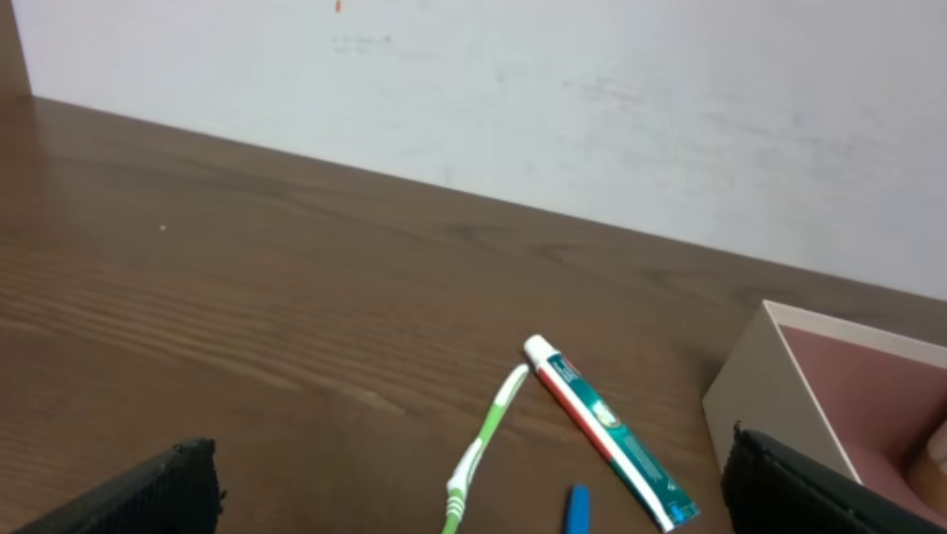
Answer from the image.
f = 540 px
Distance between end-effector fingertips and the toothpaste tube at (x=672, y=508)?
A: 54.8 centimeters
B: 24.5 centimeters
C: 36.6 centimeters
B
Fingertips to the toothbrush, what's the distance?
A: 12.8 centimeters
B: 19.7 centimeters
B
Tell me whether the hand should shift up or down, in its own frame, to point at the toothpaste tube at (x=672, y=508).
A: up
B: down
B
